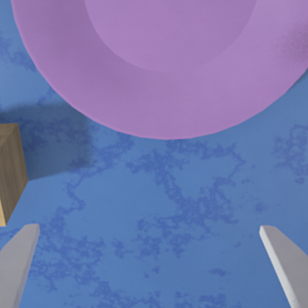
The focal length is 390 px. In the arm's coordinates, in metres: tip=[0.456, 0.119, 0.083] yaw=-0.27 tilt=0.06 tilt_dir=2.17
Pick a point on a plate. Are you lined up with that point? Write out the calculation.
Plate: at (174, 20)
Going straight down, the gripper lands at: (147, 114)
Offset right in the image ≈ 0.016 m
Offset up in the image ≈ 0.061 m
Image right, in the arm's axes = (cos(yaw), sin(yaw)) = (cos(-0.27), sin(-0.27)) = (0.964, -0.267)
Image up, in the arm's axes = (-sin(yaw), cos(yaw)) = (0.267, 0.964)
Move = offset right × image right + offset up × image up = 0.016 × (0.964, -0.267) + 0.061 × (0.267, 0.964) = (0.032, 0.055) m
New position = tip + move = (0.456, 0.119) + (0.032, 0.055) = (0.488, 0.174) m
Length of the move = √(0.032² + 0.055²) = 0.064 m
Lined up (within 0.02 m)? 0.064 ≥ 0.02, so no
